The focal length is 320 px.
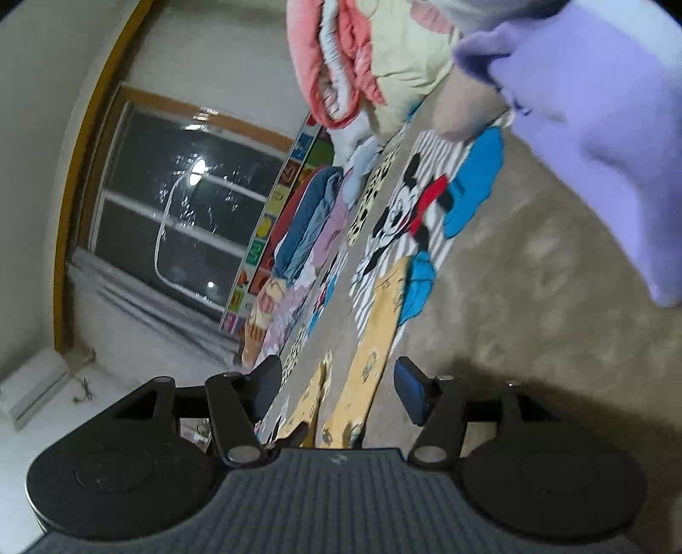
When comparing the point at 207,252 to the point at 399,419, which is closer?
the point at 399,419

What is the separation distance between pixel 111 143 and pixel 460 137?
239.8cm

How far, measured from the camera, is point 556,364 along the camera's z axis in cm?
9.5

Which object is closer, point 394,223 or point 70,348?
point 394,223

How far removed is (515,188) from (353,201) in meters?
0.97

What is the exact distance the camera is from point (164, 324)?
77.08 inches

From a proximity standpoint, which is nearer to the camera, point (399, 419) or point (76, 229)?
point (399, 419)

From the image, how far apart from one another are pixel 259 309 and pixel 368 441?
1.49 metres

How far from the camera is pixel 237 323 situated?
2.06m

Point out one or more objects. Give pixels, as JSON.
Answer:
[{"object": "purple cloth", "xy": [596, 128]}, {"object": "window", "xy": [187, 212]}]

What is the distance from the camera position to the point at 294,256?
144.2 cm

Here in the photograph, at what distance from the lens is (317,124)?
1.64m

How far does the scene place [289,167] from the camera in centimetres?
173.1

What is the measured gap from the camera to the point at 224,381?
0.09 m

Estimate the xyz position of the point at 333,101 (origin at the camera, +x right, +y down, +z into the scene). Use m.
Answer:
(-0.012, -0.522, 0.787)

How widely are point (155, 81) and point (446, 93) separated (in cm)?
220.1

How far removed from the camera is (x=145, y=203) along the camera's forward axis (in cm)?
185.8

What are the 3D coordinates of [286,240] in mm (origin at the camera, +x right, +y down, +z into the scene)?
(-235, -216, 1459)
